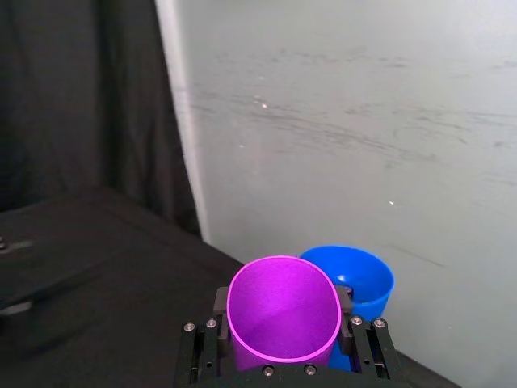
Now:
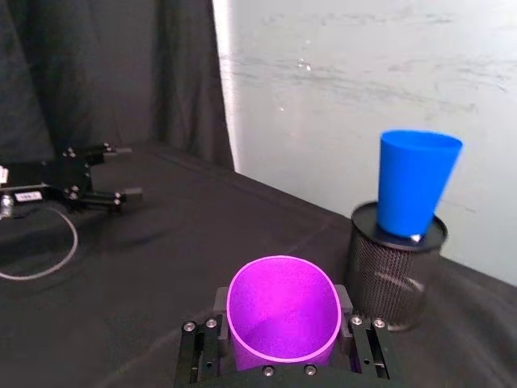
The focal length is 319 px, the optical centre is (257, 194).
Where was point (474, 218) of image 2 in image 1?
[441, 272]
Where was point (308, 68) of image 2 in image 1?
[264, 105]
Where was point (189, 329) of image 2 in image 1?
on the gripper
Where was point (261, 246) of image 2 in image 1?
hidden
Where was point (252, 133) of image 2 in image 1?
[213, 169]
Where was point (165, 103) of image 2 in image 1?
[115, 143]
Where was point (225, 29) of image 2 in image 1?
[179, 61]
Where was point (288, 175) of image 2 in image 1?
[252, 214]
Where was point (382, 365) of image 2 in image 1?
on the gripper
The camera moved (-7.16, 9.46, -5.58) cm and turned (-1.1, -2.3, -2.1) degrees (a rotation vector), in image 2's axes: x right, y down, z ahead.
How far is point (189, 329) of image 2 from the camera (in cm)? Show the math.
In image 1: it moves with the camera, so can't triangulate
Depth ≈ 13.8 cm
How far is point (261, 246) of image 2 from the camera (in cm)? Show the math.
In image 1: hidden, so can't triangulate
Depth ≈ 42.7 cm
